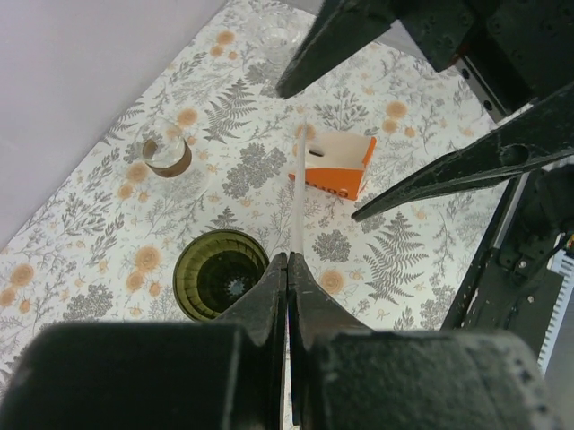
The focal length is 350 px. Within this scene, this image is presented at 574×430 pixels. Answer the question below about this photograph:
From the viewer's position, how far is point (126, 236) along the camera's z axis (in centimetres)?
61.6

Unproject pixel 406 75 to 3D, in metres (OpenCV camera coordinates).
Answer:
(0.231, -0.285, 0.708)

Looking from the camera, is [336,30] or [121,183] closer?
[336,30]

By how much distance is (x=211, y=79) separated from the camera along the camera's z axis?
2.391 feet

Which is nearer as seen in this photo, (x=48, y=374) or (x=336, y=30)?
(x=48, y=374)

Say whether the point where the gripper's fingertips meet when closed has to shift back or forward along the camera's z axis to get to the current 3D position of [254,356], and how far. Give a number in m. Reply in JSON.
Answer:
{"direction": "back", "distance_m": 0.106}

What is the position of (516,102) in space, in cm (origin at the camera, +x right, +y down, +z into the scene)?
(10.8, -5.5, 16.8)

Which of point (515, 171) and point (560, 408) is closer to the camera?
point (515, 171)

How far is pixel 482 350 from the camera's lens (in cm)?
3.2

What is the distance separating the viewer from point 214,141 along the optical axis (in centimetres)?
67.6

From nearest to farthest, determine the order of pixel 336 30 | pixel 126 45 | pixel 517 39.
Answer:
pixel 517 39
pixel 336 30
pixel 126 45

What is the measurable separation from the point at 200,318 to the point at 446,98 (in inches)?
24.08

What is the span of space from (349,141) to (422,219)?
19.2 centimetres

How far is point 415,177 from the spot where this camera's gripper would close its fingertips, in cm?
6.7

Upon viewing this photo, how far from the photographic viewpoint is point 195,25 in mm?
771

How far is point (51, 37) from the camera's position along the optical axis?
532 mm

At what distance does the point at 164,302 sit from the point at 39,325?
0.21m

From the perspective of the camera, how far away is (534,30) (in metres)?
0.13

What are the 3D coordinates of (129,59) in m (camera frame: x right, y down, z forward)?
(-0.314, -0.303, 0.673)

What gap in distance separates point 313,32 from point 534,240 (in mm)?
561

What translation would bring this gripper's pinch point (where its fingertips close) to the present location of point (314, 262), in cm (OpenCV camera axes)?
(3.8, 5.7, 43.5)

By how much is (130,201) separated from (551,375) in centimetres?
73.3

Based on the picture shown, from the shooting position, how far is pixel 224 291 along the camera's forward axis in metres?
0.44

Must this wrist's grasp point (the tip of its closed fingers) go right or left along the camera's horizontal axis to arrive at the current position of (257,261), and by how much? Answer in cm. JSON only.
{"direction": "left", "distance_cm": 3.7}

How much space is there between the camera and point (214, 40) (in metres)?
0.77

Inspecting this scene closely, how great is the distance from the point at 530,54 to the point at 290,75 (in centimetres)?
10.4

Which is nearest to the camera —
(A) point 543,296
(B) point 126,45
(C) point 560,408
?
(C) point 560,408
